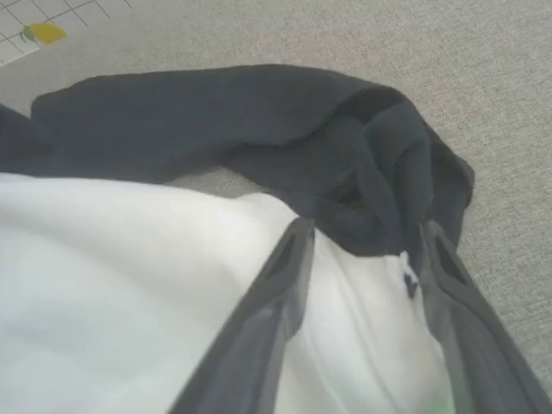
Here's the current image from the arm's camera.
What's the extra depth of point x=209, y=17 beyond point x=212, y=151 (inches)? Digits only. 2.1
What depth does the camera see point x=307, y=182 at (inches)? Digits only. 6.6
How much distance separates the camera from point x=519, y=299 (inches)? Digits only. 4.4
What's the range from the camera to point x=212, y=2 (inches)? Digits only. 10.1
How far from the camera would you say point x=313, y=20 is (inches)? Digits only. 8.2
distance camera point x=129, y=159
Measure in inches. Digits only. 8.2
